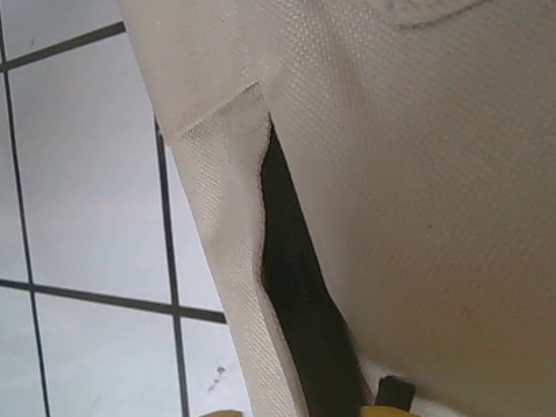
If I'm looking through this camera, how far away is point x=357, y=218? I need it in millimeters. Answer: Its depth is about 98 millimeters.
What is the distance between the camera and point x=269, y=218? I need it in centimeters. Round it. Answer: Looks like 12 centimeters.
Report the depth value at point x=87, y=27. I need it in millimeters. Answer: It's 204 millimeters away.
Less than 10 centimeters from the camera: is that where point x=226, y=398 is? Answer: No.
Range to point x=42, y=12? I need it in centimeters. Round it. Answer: That's 22 centimeters.
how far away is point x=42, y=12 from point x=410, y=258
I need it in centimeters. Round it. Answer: approx 19 centimeters
